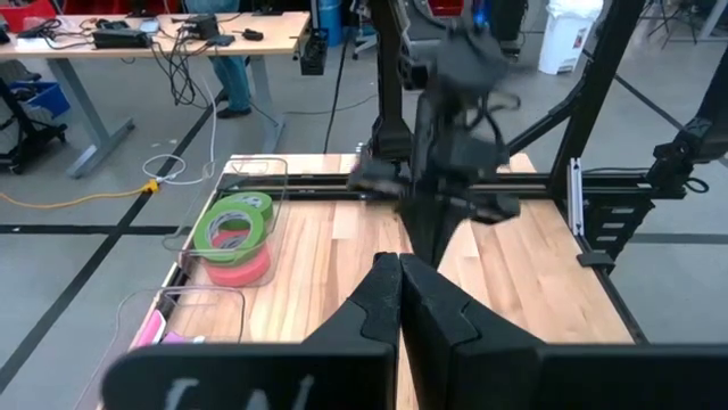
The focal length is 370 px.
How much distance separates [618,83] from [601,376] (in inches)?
166.37

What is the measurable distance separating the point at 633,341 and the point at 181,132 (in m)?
2.989

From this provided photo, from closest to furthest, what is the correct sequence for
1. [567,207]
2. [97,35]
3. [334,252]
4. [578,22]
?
1. [334,252]
2. [567,207]
3. [97,35]
4. [578,22]

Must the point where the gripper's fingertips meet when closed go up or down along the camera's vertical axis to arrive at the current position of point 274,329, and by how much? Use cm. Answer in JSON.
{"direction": "down", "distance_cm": 17.0}

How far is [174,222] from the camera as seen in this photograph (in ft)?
6.651

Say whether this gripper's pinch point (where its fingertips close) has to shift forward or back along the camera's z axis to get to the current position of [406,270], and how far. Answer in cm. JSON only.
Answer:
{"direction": "back", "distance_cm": 1.7}

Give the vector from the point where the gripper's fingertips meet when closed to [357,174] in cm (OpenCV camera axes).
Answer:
(-1.9, -5.2, 25.0)

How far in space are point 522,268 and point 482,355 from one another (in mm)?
667

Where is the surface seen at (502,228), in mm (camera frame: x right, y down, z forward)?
(271, 40, 738)

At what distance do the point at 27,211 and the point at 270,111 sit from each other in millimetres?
1536

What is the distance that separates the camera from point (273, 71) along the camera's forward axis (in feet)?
12.063

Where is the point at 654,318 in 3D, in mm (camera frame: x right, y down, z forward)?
(1194, 455, 1512)

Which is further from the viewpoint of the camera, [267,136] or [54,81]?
[54,81]

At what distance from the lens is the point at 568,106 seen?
26.24 inches

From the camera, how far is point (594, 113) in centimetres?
66.6

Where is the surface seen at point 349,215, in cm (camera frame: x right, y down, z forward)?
(-3.6, 1.5, 77.4)

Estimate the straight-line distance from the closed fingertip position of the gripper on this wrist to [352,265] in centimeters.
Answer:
56.8

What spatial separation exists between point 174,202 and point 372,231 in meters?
1.829

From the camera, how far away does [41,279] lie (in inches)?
67.96

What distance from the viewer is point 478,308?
72 mm

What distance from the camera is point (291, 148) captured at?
2.606 m

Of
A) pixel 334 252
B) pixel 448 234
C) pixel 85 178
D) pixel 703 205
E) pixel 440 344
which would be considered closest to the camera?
pixel 440 344

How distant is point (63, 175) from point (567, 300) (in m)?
2.933

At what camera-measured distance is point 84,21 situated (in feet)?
7.124

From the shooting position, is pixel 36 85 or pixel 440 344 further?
pixel 36 85

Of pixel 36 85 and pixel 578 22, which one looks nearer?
pixel 36 85

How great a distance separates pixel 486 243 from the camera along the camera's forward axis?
27.88 inches
